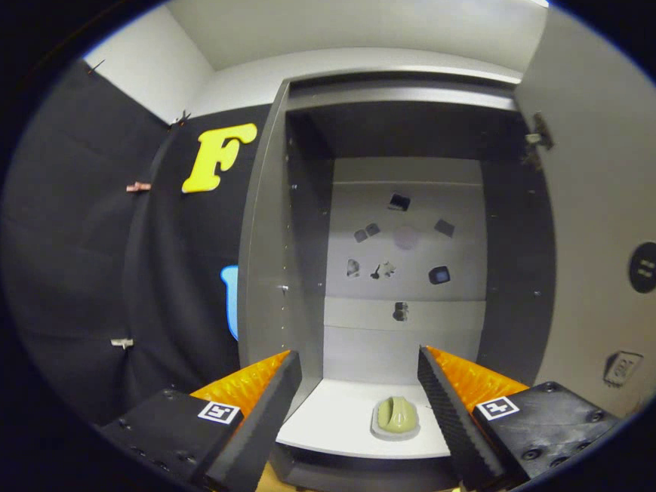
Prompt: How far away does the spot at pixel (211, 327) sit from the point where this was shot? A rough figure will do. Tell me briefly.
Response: About 64cm from the camera.

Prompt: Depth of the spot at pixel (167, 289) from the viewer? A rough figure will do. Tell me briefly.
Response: Depth: 68cm.

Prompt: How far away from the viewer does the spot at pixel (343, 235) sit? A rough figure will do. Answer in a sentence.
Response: It's about 51cm away.

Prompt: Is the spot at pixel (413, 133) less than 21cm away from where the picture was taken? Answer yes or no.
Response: no

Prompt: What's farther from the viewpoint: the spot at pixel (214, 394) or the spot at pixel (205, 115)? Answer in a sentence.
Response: That would be the spot at pixel (205, 115).

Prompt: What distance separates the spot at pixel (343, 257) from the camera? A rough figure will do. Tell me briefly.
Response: Close to 51cm.

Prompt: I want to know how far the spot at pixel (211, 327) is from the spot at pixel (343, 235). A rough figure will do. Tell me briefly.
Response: Straight line: 51cm.

